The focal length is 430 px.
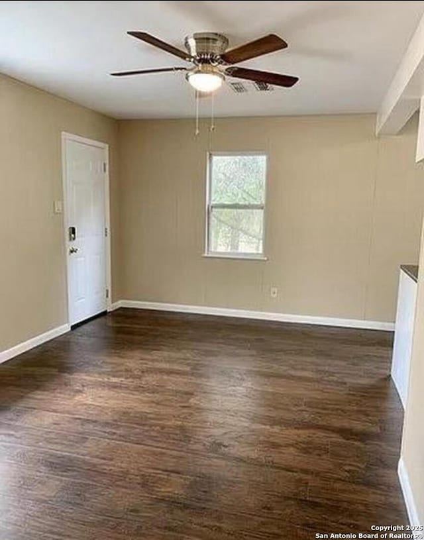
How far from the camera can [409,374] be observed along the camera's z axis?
2307 mm

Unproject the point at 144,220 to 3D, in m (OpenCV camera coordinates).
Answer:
(-0.88, -0.64, 5.59)

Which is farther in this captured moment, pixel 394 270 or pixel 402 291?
pixel 394 270

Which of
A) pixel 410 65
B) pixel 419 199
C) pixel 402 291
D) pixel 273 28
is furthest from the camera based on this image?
pixel 419 199

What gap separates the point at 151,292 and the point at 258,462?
3608 mm

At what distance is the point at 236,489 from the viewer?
2.11 m

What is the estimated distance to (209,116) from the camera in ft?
16.7

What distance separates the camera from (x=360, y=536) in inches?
71.1

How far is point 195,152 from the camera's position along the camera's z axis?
526 centimetres

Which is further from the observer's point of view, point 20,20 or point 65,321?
point 65,321

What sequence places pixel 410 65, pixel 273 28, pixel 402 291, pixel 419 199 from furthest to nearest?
pixel 419 199, pixel 402 291, pixel 410 65, pixel 273 28

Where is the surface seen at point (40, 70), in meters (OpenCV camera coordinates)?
(-1.35, -1.58, 3.36)

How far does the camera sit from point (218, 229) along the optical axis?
5363 millimetres

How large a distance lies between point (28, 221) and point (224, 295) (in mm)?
2495

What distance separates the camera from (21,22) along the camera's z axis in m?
2.34

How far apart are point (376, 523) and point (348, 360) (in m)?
2.15

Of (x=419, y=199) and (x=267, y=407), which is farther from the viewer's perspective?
(x=419, y=199)

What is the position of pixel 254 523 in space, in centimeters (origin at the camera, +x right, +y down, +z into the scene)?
(19, 112, 188)

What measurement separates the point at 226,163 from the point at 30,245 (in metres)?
2.50

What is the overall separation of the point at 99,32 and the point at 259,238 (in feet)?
10.4

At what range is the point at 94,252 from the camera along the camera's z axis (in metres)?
5.16

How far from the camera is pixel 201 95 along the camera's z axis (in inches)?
157

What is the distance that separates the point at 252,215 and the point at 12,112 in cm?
277
